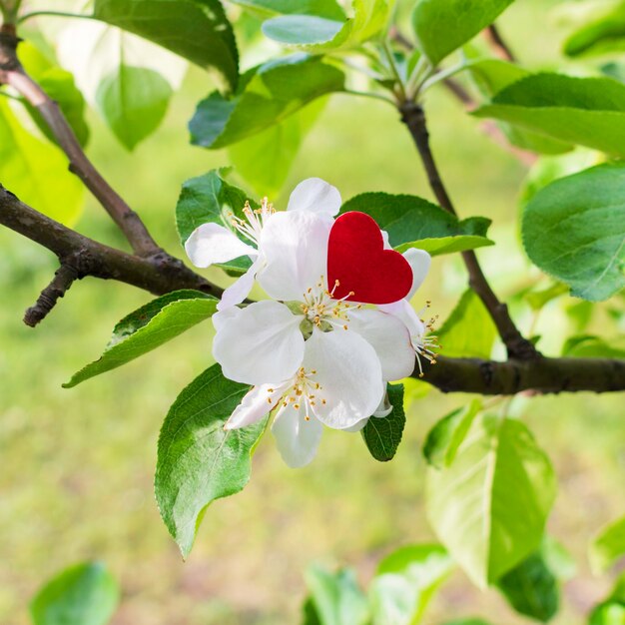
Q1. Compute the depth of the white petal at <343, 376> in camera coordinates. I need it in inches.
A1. 10.3

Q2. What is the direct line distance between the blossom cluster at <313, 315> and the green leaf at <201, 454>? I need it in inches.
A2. 1.5

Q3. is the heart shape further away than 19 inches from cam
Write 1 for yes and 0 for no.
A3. 0

